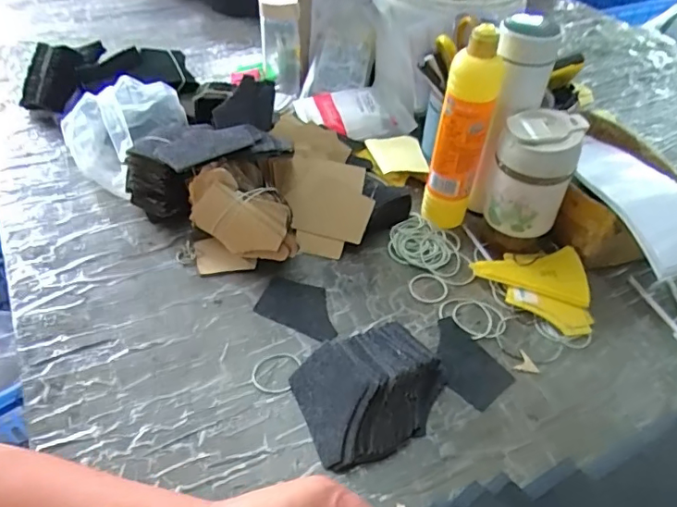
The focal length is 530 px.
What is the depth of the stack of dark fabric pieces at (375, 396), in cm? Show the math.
Opposite edges: (305, 421), (440, 365)
Actual span: about 13.0 cm
Span in the image = sqrt((440 - 305)^2 + (421 - 365)^2) = 146 px
Depth = focal length * actual span / span in the image = 530 * 13.0 / 146 = 47.2 cm
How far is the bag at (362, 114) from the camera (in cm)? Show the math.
Opposite edges: (293, 104), (417, 125)
Actual span: about 19.2 cm
Span in the image = sqrt((417 - 293)^2 + (125 - 104)^2) = 126 px
Depth = focal length * actual span / span in the image = 530 * 19.2 / 126 = 80.8 cm
